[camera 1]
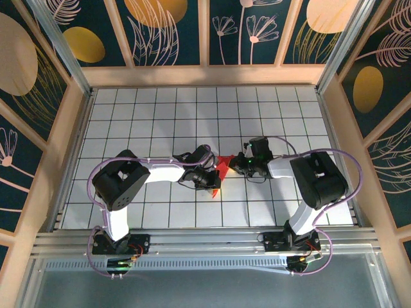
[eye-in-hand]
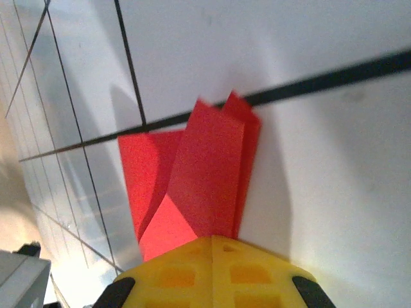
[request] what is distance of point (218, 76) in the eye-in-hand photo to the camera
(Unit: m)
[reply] 0.076
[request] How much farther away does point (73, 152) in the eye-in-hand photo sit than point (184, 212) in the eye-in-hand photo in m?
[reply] 0.111
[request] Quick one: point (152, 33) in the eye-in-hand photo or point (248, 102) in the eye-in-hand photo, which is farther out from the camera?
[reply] point (152, 33) in the eye-in-hand photo
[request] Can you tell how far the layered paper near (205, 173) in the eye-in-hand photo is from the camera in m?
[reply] 0.086
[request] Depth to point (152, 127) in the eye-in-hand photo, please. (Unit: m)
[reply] 0.111
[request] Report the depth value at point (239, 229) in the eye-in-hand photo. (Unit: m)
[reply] 0.085
